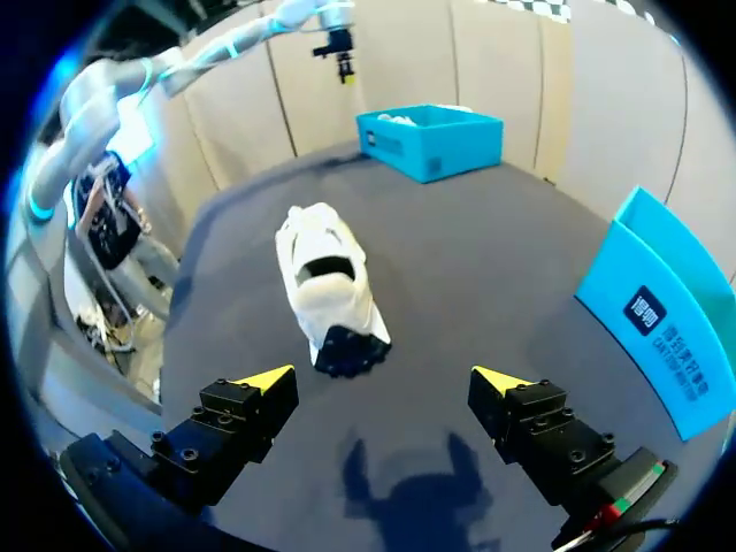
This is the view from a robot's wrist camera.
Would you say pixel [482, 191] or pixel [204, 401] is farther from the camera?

pixel [482, 191]

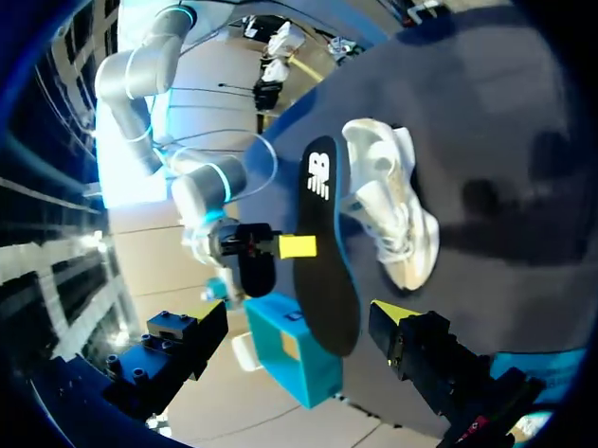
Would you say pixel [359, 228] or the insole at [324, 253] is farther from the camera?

pixel [359, 228]

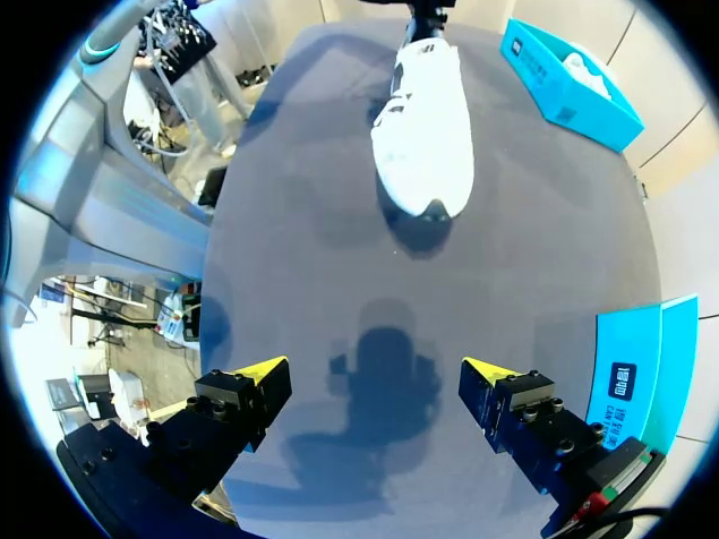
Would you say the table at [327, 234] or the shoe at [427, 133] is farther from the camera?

the table

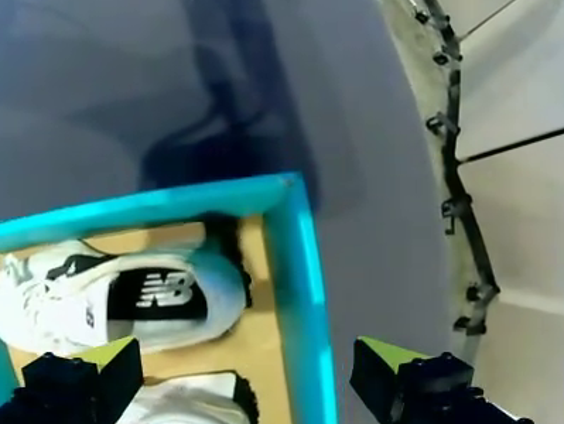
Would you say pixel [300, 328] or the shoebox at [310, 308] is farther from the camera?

pixel [300, 328]

